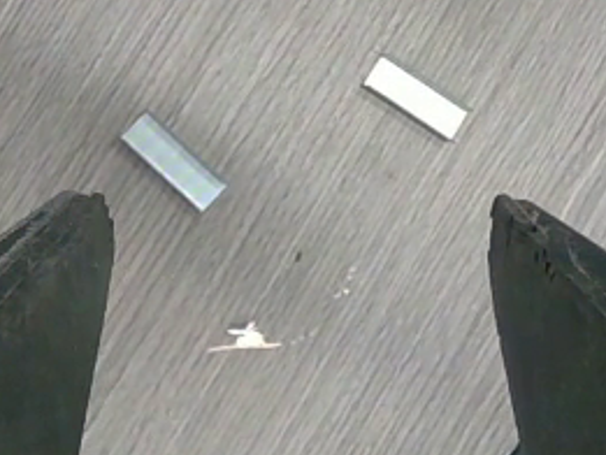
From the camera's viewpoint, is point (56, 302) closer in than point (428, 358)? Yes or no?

yes

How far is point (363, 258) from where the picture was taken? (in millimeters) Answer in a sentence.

In camera coordinates, point (363, 258) has a depth of 310mm.

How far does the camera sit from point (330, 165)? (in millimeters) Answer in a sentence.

From the lens, point (330, 165) is about 303mm away.

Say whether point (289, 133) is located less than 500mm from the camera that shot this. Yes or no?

yes

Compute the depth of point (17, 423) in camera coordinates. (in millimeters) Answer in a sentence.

From where the picture was taken, point (17, 423) is about 106mm away.

